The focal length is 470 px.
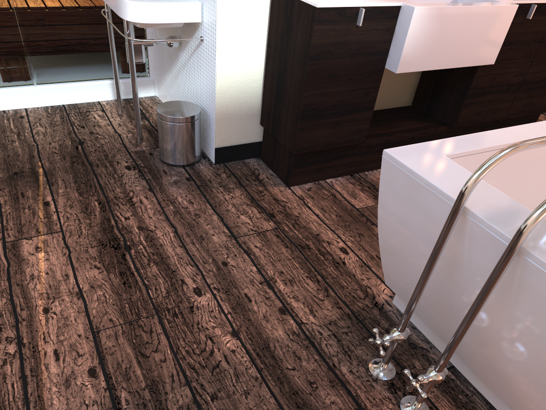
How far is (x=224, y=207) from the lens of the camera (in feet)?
7.14

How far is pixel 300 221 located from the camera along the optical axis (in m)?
2.14

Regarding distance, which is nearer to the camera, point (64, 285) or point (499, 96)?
point (64, 285)

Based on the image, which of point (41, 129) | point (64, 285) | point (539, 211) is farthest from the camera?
point (41, 129)

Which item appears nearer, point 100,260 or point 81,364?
point 81,364

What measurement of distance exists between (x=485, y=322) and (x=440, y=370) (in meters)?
0.18

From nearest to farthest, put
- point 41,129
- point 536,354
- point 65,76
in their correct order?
point 536,354 < point 41,129 < point 65,76

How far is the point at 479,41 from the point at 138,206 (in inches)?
68.5

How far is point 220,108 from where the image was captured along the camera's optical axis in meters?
2.31

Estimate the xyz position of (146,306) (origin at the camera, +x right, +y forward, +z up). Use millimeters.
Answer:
(-441, 1653, -287)

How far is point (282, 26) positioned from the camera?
2050 mm

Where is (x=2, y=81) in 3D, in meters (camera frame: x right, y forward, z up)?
(-1.56, 2.73, 0.82)

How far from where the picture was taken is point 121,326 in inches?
62.0

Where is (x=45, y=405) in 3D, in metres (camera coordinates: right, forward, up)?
(-0.64, 1.34, -0.51)

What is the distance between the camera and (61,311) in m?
1.60

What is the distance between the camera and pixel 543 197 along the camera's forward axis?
1683 millimetres

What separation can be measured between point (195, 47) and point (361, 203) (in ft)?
3.68

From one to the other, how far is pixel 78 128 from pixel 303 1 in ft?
4.97

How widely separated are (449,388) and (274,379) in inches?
21.8

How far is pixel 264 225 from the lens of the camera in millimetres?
2094

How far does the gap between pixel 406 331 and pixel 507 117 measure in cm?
199

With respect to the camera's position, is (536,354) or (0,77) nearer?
(536,354)

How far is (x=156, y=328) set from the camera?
1581 millimetres
